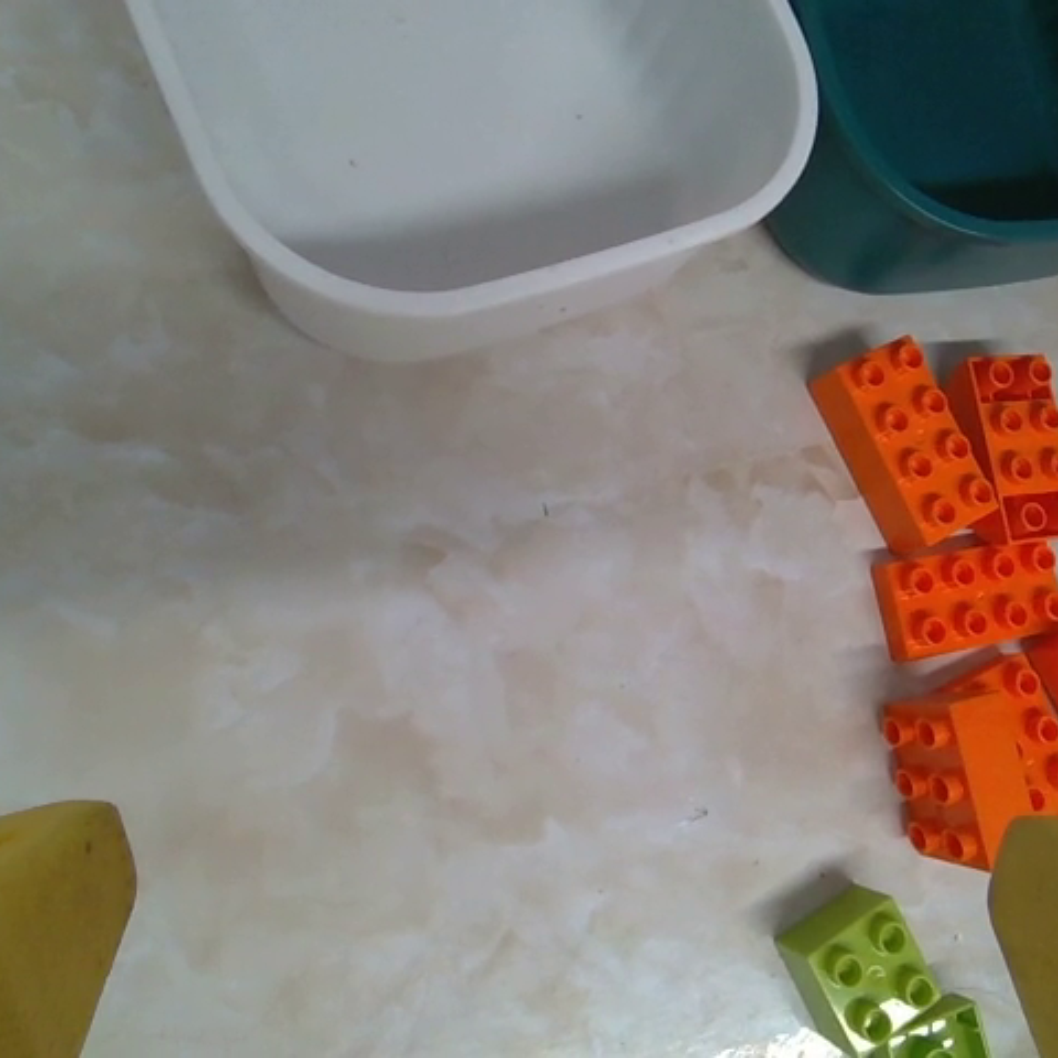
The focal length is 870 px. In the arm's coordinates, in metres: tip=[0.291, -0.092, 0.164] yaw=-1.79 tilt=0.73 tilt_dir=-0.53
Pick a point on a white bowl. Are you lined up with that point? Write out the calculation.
White bowl: at (508, 289)
Where the gripper would land if lowered straight down: (413, 783)
Gap right in the picture ≈ 0.009 m
Gap up in the picture ≈ 0.113 m
Picture right, in the arm's axes = (cos(yaw), sin(yaw)) = (cos(-1.79), sin(-1.79)) = (-0.217, -0.976)
Picture up, in the arm's axes = (-sin(yaw), cos(yaw)) = (0.976, -0.217)
Move = gap right · picture right + gap up · picture up = 0.009 · (-0.217, -0.976) + 0.113 · (0.976, -0.217) = (0.108, -0.033) m
Target = tip + move = (0.291, -0.092) + (0.108, -0.033) = (0.399, -0.125) m
Distance to move = √(0.108² + (-0.033)²) = 0.113 m
Lined up (within 0.02 m)? 0.113 ≥ 0.02, so no
